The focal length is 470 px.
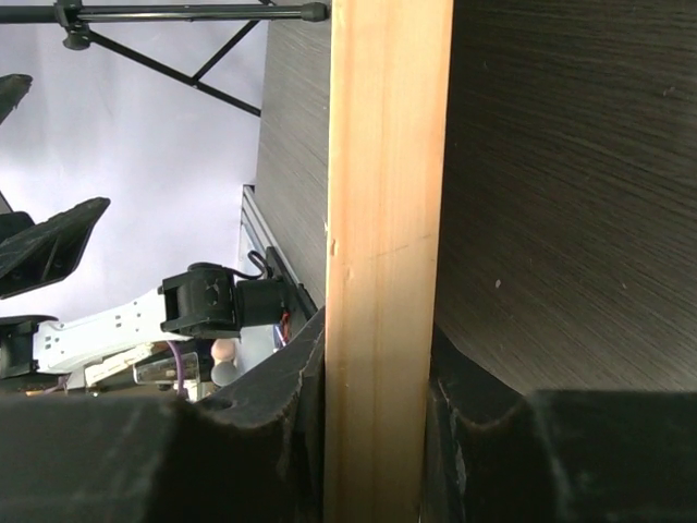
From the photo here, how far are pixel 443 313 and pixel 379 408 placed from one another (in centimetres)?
23.9

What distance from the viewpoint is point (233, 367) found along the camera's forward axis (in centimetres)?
100.2

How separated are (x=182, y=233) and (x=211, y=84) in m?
0.276

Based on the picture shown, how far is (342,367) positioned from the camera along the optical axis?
0.090 metres

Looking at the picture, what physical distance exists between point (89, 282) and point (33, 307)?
9.8 cm

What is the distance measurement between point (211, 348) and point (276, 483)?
1.051m

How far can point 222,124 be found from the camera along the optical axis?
810mm

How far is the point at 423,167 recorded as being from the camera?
0.275 ft

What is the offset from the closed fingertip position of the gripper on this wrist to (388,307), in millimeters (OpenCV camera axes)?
(-1, -9, -61)

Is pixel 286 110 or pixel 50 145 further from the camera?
pixel 50 145

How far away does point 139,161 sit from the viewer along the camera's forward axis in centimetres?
79.4

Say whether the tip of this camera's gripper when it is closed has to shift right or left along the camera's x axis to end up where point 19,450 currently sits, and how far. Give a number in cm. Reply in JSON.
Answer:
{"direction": "left", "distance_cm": 3.2}

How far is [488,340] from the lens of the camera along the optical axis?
0.281 meters

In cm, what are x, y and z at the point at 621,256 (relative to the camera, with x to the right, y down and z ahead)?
(12.0, -0.2, 19.7)

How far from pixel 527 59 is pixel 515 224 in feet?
0.289

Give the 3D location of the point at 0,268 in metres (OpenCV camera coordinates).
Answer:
(-0.223, 0.005, 0.320)

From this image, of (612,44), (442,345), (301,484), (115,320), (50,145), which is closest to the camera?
(301,484)

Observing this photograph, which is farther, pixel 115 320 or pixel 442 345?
pixel 115 320

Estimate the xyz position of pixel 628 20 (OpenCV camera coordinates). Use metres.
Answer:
(0.119, -0.103, 0.189)

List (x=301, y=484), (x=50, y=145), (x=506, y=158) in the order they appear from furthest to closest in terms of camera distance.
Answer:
(x=50, y=145) > (x=506, y=158) > (x=301, y=484)

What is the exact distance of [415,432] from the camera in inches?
3.62

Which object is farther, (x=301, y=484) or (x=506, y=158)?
(x=506, y=158)

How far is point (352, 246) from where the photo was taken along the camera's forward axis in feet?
0.283

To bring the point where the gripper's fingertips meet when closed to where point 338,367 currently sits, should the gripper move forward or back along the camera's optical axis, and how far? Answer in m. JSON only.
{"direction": "back", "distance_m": 0.059}

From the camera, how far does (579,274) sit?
0.218m

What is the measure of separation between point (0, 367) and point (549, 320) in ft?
2.156

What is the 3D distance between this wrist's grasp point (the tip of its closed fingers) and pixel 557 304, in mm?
127
